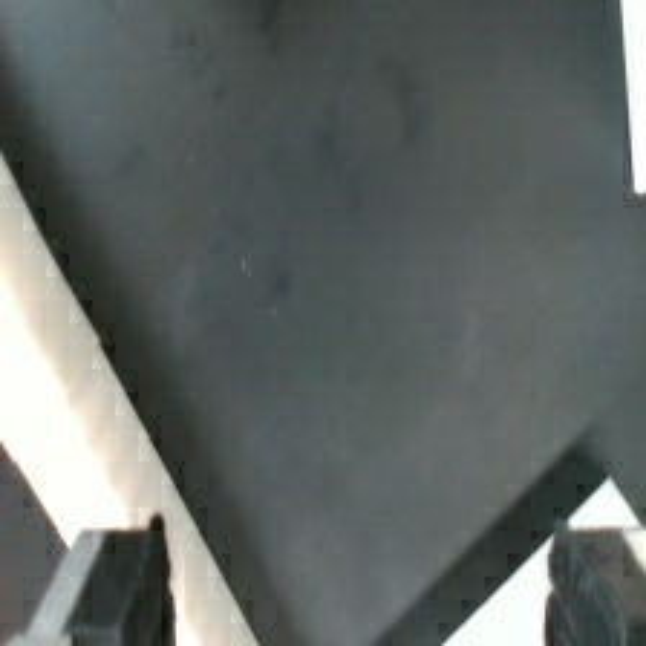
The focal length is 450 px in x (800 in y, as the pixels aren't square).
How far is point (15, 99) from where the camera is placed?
159 mm

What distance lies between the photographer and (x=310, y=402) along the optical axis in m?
0.186

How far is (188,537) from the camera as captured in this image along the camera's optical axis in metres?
0.187

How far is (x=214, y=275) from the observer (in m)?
0.174

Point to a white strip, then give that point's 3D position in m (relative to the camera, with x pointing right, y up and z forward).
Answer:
(59, 376), at (-0.089, -0.011, 0.151)

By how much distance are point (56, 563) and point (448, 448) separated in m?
0.170

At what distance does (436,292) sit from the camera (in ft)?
0.590

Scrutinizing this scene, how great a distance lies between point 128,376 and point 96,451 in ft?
0.092

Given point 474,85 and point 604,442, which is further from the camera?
point 604,442

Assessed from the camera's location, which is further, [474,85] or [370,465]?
[370,465]

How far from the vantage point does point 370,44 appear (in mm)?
161

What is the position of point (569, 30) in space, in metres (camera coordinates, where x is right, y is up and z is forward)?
(0.087, 0.058, 0.164)

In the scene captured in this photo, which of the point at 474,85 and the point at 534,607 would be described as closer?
the point at 474,85

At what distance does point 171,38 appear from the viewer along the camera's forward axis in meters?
0.158

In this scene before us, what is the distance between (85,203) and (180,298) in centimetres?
3.8

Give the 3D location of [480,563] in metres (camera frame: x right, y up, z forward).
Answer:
(0.068, -0.062, 0.205)

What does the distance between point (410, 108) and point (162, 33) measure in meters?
0.088

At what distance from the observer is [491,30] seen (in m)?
0.162
